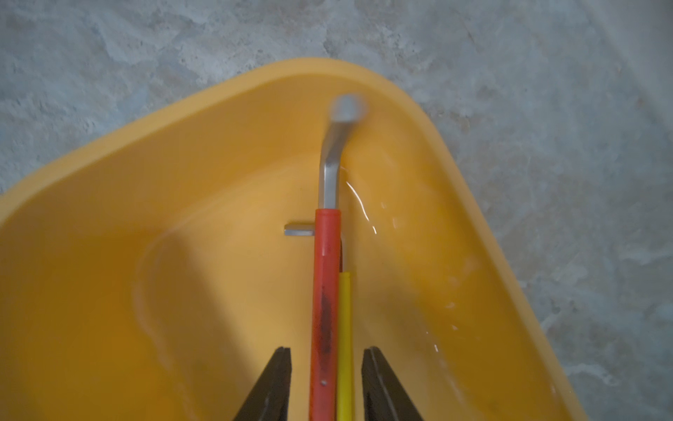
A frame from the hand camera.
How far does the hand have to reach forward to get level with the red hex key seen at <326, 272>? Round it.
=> About 0.03 metres along the axis.
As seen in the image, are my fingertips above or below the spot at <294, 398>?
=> The fingertips appear above the spot at <294, 398> in the image.
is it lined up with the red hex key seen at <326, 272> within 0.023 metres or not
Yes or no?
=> Yes.
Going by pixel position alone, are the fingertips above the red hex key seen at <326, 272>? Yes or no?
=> No.
